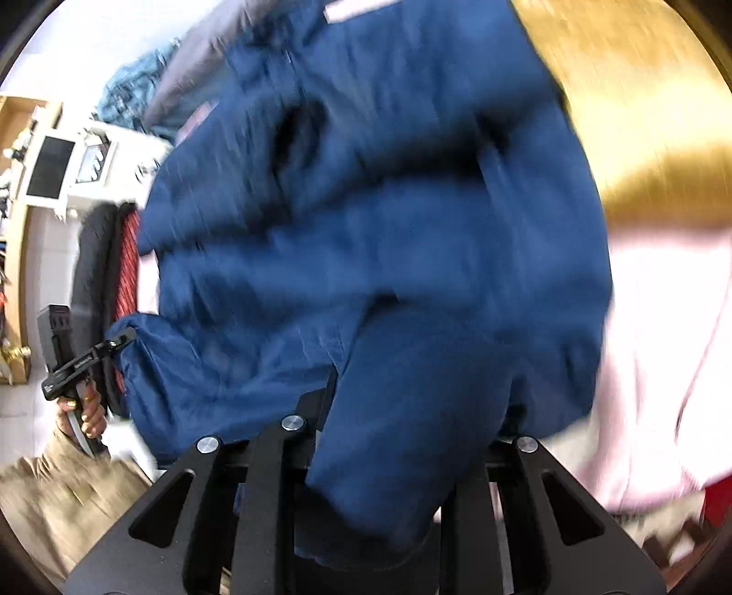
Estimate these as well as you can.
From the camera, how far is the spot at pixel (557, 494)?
Approx. 1.9 inches.
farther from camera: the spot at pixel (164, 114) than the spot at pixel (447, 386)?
Yes.
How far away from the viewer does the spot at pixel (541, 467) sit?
Approx. 2.2 inches.
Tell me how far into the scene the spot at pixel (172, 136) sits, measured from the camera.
Approx. 47.8 inches.
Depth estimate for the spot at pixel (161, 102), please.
Approx. 35.6 inches.
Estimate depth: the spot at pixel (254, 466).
Approx. 2.5 inches.
